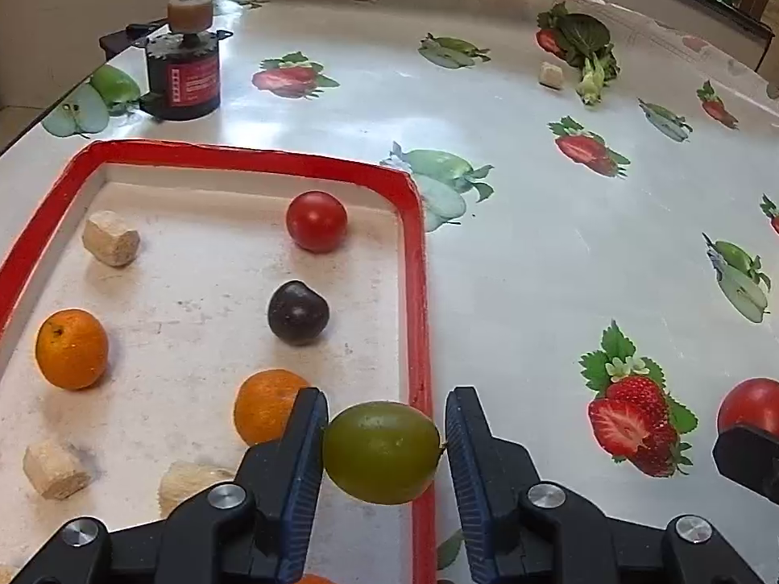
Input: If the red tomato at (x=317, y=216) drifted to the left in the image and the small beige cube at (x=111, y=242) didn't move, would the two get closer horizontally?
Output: yes
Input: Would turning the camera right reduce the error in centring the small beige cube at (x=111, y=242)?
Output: no
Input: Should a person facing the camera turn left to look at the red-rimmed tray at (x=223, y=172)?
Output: no
